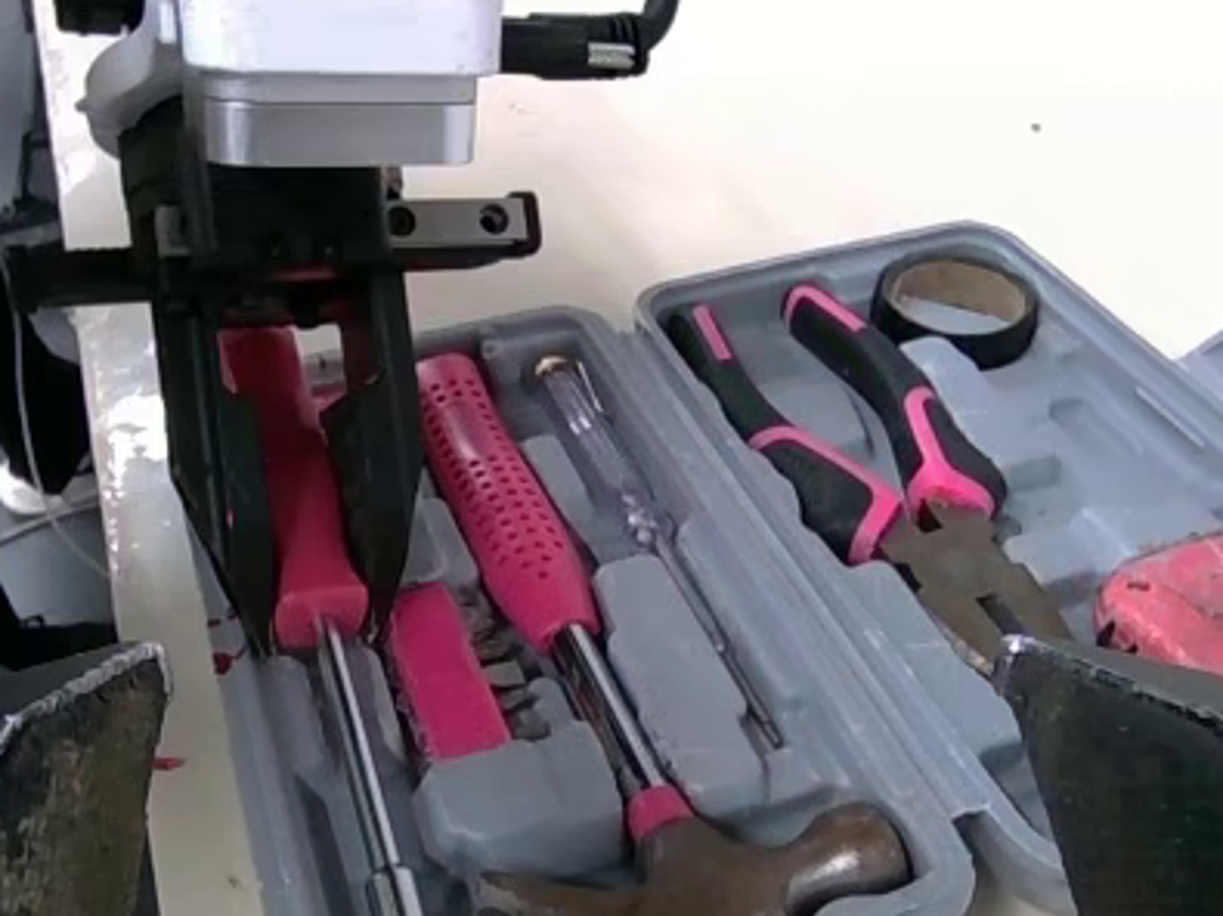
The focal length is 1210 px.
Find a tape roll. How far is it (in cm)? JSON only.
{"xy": [967, 298], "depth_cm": 33.1}
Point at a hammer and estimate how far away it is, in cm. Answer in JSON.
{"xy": [710, 898], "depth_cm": 21.0}
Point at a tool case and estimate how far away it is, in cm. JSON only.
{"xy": [1131, 453], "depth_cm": 29.0}
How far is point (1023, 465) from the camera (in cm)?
28.4
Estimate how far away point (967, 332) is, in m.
0.32
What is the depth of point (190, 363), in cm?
24.2
